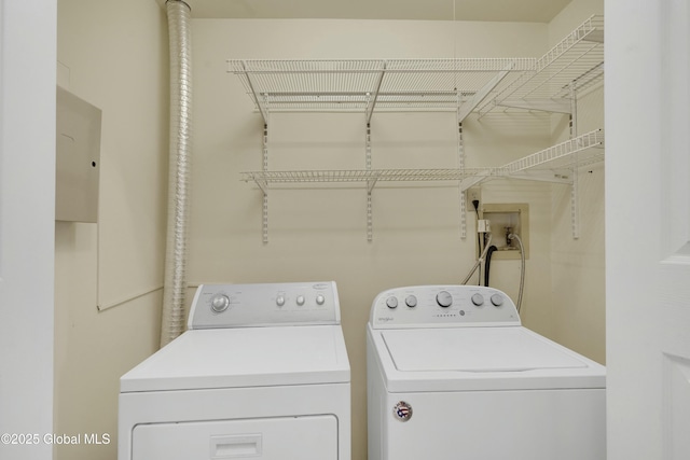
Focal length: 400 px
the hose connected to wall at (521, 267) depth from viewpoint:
198 cm
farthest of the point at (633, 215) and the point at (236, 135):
the point at (236, 135)
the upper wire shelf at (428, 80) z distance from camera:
190 cm
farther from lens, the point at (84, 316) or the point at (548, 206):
the point at (548, 206)
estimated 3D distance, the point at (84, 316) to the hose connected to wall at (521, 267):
188 cm
